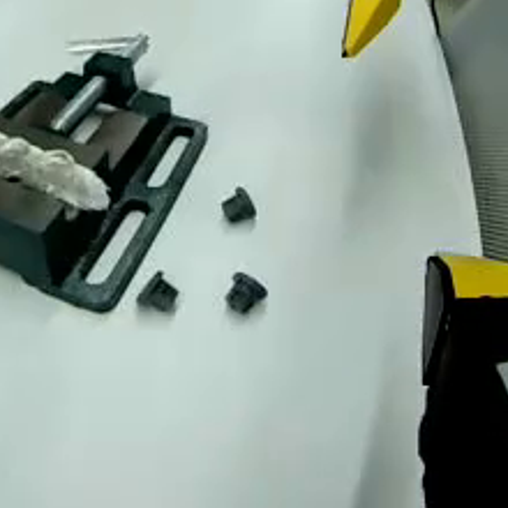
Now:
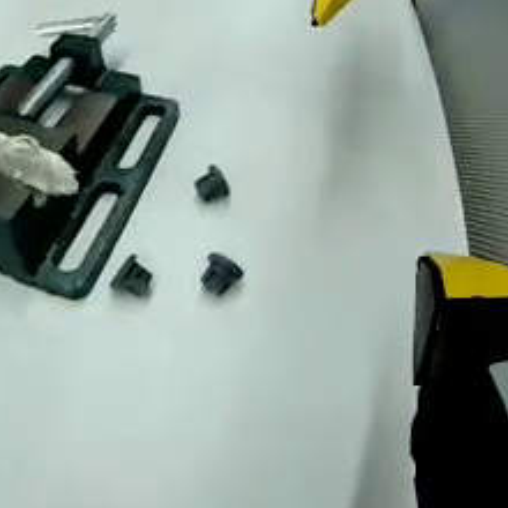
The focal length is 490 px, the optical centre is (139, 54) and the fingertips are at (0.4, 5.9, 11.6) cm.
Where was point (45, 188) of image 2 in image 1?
[76, 202]
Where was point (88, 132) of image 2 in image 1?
[120, 150]
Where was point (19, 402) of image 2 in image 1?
[38, 411]
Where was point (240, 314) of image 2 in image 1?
[262, 331]
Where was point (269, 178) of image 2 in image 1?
[294, 202]
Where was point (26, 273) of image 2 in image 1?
[52, 285]
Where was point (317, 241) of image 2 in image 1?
[338, 262]
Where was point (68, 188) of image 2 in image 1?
[99, 203]
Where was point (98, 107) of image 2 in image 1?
[129, 126]
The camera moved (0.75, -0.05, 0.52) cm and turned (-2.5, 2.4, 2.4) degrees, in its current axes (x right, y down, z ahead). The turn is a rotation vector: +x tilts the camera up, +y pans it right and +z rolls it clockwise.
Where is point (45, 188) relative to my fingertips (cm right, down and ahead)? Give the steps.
In image 1: (76, 202)
Lens distortion: too large to triangulate
Depth: about 21.5 cm
Right of the camera: about -4.3 cm
Down from the camera: about 6.1 cm
Offset = (right, down, depth) - fingertips = (-4.3, 6.1, 21.5) - (0.4, 5.9, 11.6) = (-4.7, 0.2, 9.9) cm
Would closing now pinch that exact spot? no
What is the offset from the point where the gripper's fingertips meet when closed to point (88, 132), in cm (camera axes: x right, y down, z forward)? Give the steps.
In image 1: (120, 150)
Lens distortion: small
Corrected for the turn = (120, 150) rotated by (2.5, -2.4, -2.4) degrees = (103, 129)
Shift in x = 103 - 88 = 15 px
Pixels from centre = 103 - 139 = -36 px
Depth = (focal length * move right - pixels from centre * move ahead) / shift = (490 * 0.75 - (-36) * 0.52) / 15 = (367.5 - (-18.72)) / 15 = 386.22 / 15 = 25.7 cm
Right of the camera = (x - centre x) * depth / focal length = (88 - 139) * 25.7 / 490 = -2.7 cm
Down from the camera = (y - centre y) * depth / focal length = (132 - 54) * 25.7 / 490 = 4.1 cm
Offset = (right, down, depth) - fingertips = (-2.7, 4.1, 25.7) - (0.4, 5.9, 11.6) = (-3.1, -1.8, 14.1) cm
Would closing now pinch that exact spot? no
